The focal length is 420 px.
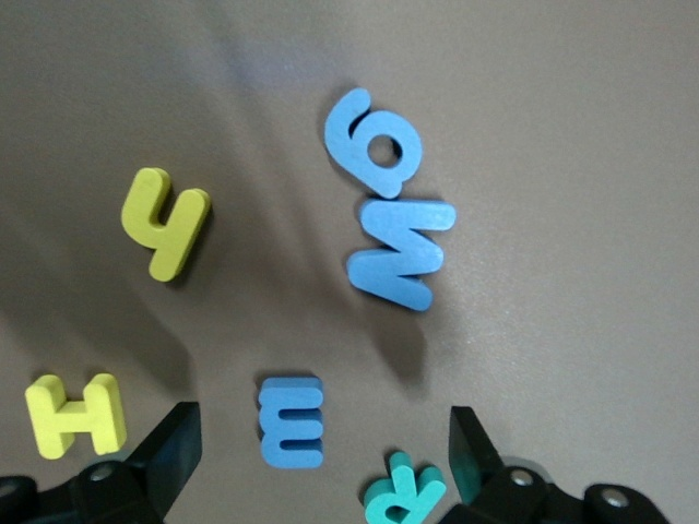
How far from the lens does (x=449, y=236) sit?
15.0cm

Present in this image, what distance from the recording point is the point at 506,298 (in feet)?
0.516

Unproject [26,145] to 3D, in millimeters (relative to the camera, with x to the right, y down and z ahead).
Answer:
(-104, -39, 134)

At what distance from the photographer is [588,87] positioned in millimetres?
138

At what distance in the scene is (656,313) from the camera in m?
0.163

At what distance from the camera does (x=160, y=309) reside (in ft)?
0.495

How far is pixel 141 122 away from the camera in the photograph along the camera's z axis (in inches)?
5.27

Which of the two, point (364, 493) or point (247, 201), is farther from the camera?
point (364, 493)

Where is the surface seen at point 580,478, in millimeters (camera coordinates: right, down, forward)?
(99, 92, 182)

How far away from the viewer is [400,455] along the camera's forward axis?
0.172 meters

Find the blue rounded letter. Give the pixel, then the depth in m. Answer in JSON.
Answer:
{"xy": [374, 143], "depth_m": 0.140}

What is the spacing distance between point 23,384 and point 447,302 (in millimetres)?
160

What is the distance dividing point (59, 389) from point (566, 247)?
19.3 centimetres

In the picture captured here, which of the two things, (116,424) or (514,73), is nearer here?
(514,73)

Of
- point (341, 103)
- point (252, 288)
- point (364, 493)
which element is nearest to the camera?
point (341, 103)

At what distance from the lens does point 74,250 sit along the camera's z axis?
0.144 metres

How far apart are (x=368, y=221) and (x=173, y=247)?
2.54 inches

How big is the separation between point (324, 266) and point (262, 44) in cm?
7.4
